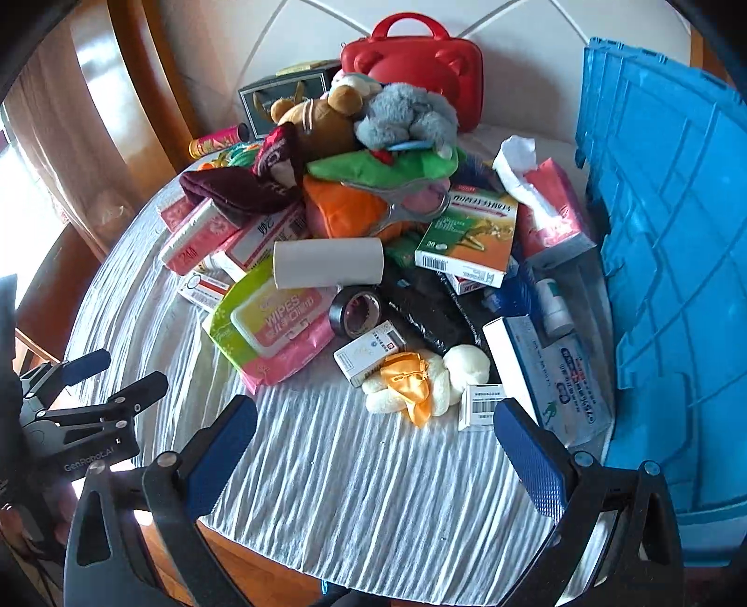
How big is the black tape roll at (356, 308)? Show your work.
Physical size ≈ 4.9 cm
Opposite edges: (355, 286), (355, 338)
Size in pixels = 338 - 286 = 52 px
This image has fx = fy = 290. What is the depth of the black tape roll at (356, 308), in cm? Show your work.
Distance = focal length × physical size / size in pixels = 290 × 4.9 / 52 = 27.3 cm
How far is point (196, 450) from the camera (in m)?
0.070
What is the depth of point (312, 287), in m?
0.280
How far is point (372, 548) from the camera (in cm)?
18.5
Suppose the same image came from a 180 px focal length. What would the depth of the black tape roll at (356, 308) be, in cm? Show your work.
Distance = focal length × physical size / size in pixels = 180 × 4.9 / 52 = 17.0 cm
